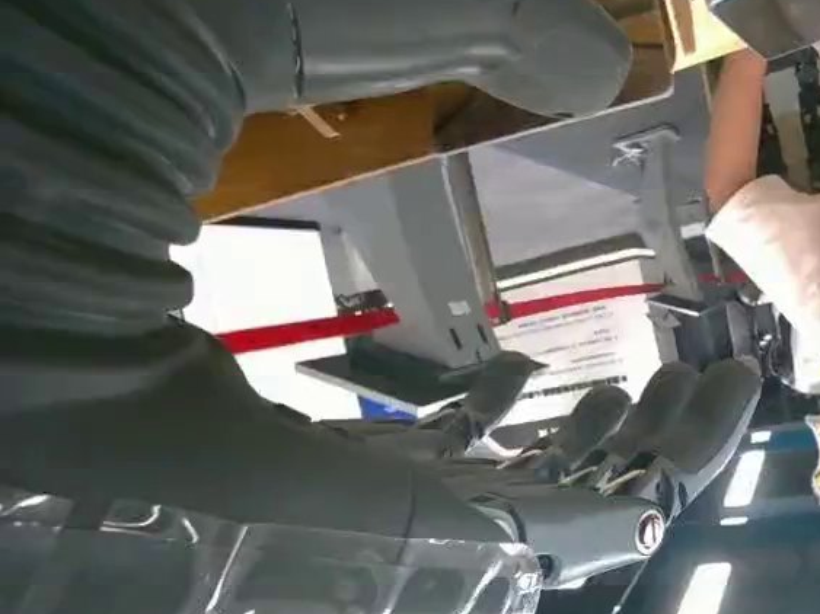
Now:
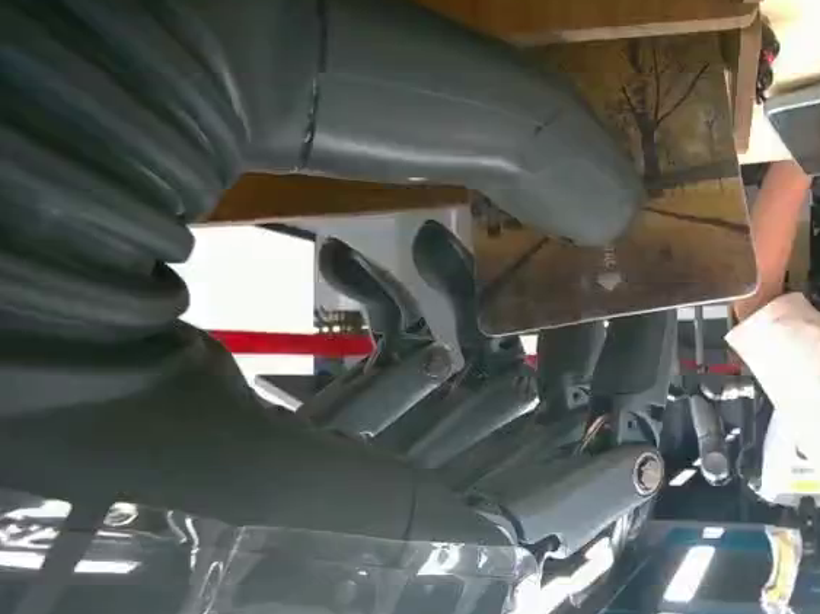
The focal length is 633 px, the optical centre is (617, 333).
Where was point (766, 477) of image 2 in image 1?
[798, 372]
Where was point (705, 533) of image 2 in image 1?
[754, 438]
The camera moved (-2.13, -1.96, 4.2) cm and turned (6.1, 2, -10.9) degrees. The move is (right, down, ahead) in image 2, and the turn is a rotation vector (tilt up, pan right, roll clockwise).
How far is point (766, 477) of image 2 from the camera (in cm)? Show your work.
Same point in image 1: (798, 372)
Lens distortion: small
With the camera's turn undone = (798, 372) rotated by (-6.1, -2, 10.9) degrees = (760, 471)
Parallax in x = 760 - 766 = -6 px, too small to triangulate
Depth: about 199.3 cm
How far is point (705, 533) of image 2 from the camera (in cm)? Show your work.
Same point in image 1: (754, 438)
Lens distortion: small
With the camera's turn undone = (754, 438) rotated by (-6.1, -2, 10.9) degrees = (705, 530)
Parallax in y = 530 - 533 = -3 px, too small to triangulate
Depth: about 568.1 cm
